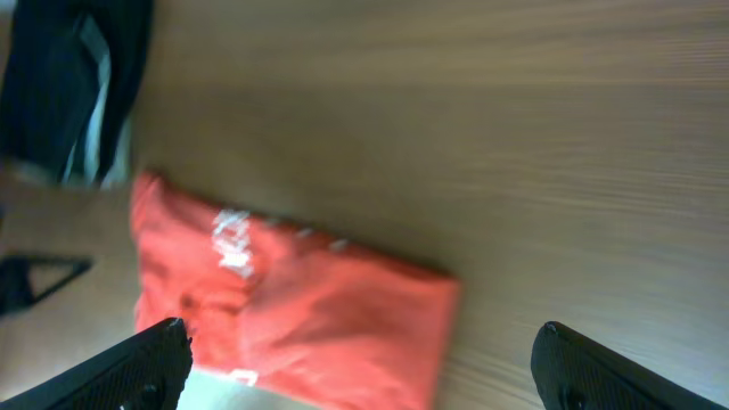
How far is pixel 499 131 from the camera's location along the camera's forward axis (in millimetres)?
324

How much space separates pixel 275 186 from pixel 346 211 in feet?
0.322

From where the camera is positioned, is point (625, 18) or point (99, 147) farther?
point (99, 147)

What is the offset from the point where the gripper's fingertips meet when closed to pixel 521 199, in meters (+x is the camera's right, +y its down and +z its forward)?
(0.138, -0.038, 0.223)

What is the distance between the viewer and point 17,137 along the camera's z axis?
1.786 feet

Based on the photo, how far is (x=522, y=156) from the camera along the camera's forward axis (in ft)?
1.040

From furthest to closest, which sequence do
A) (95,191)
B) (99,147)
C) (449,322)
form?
(95,191) → (99,147) → (449,322)

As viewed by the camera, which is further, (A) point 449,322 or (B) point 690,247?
(A) point 449,322

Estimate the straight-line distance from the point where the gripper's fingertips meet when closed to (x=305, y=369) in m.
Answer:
0.327

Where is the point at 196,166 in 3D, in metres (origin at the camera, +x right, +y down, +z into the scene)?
(-0.216, -0.049, 0.484)

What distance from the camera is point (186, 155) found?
0.492 m

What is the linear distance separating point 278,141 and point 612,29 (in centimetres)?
33.0

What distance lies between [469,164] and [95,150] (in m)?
0.501

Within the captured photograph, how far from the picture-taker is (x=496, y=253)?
32.8 centimetres

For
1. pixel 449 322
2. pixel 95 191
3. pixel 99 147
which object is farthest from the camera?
pixel 95 191

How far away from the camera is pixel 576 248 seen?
0.301 meters

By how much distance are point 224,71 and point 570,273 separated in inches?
17.22

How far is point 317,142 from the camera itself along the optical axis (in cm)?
40.4

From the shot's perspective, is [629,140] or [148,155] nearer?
[629,140]

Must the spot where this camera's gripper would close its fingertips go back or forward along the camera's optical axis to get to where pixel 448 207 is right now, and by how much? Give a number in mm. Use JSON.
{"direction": "forward", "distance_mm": 250}

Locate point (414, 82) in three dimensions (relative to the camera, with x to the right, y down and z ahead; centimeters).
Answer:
(5.1, -11.7, 35.6)

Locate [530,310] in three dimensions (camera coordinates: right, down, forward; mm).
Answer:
(146, 92, 317)

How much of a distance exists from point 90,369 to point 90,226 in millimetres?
655

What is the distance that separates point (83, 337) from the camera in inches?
24.14

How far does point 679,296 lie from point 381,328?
0.778ft

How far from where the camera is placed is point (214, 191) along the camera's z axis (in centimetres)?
47.1

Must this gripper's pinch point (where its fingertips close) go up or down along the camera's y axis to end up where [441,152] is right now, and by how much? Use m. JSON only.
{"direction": "up", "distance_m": 0.083}
